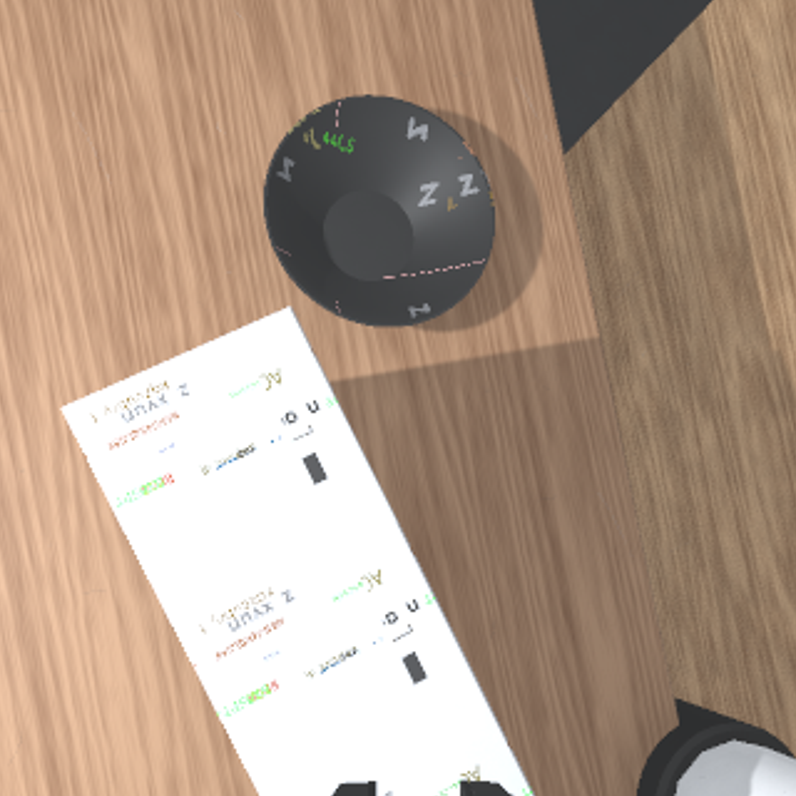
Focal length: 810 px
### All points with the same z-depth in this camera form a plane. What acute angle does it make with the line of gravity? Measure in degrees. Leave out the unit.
74

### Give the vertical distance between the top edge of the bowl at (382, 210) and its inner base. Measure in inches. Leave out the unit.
1.3

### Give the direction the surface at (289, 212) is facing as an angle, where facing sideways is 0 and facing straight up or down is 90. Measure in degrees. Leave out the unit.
43

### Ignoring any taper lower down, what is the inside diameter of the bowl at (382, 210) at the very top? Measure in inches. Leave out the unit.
4.2

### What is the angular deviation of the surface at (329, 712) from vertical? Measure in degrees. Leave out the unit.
90

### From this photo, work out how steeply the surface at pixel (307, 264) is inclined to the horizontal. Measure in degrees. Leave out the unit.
47

